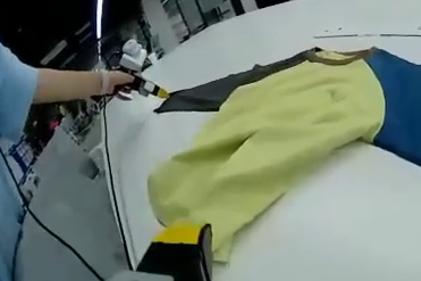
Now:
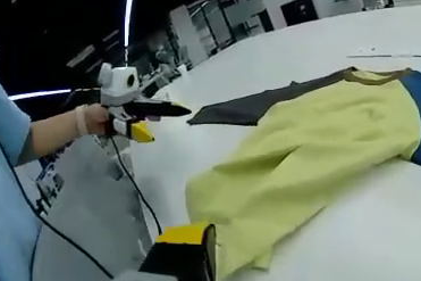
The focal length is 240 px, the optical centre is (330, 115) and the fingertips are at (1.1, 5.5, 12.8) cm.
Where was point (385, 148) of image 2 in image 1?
[346, 130]
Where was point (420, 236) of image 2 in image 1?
[384, 225]
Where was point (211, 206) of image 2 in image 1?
[172, 197]
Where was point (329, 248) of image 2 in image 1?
[292, 237]
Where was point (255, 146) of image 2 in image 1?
[215, 132]
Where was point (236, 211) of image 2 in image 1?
[196, 201]
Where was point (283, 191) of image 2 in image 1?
[241, 178]
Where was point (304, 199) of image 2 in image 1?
[263, 186]
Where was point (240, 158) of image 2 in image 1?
[199, 146]
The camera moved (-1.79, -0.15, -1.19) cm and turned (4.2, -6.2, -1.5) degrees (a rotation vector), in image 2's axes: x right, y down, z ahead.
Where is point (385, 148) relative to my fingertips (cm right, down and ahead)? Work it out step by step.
In image 1: (346, 130)
Lens distortion: too large to triangulate
Depth by eye ≈ 24.9 cm
Right of the camera = (x − centre x) × depth / focal length = (385 − 330) × 24.9 / 240 = 5.7 cm
Down from the camera = (y − centre y) × depth / focal length = (148 − 115) × 24.9 / 240 = 3.4 cm
Offset = (right, down, depth) − fingertips = (5.7, 3.4, 24.9) − (1.1, 5.5, 12.8) = (4.6, -2.1, 12.1) cm
Between the fingers? no
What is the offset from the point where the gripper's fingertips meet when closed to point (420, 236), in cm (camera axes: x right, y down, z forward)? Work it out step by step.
In image 1: (384, 225)
Lens distortion: too large to triangulate
Depth by eye ≈ 16.9 cm
Right of the camera ≈ 7.3 cm
Down from the camera ≈ 9.8 cm
Offset = (right, down, depth) − fingertips = (7.3, 9.8, 16.9) − (1.1, 5.5, 12.8) = (6.2, 4.3, 4.1) cm
Between the fingers? no
